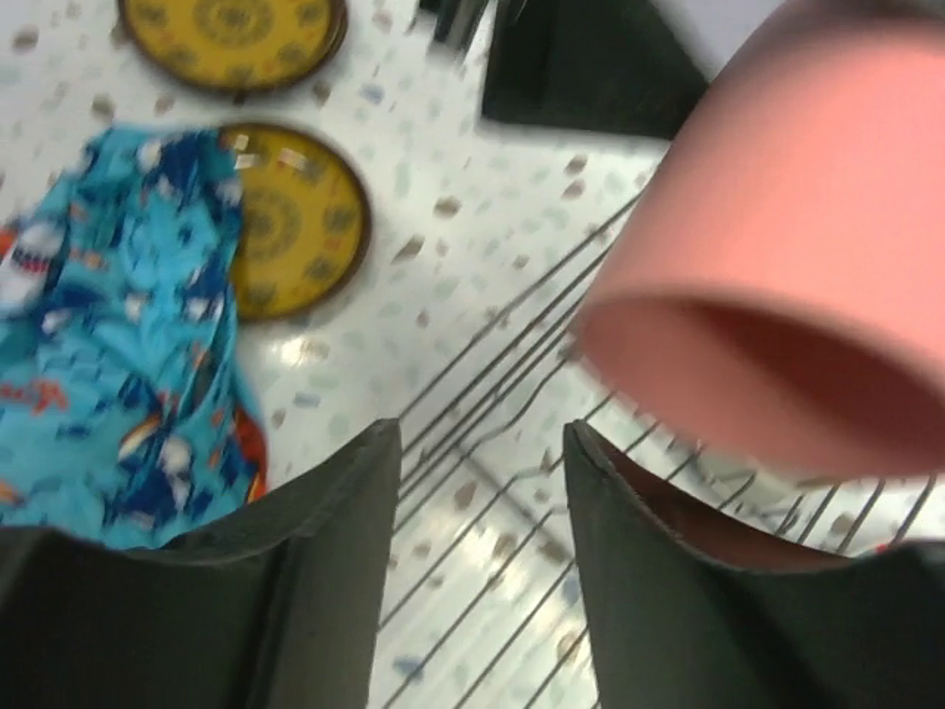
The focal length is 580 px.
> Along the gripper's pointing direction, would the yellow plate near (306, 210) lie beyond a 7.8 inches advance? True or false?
true
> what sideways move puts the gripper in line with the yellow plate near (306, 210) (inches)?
left by 4.8
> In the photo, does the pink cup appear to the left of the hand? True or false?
false
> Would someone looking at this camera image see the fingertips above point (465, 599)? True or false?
true
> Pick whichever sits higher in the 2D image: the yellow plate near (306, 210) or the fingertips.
the yellow plate near (306, 210)
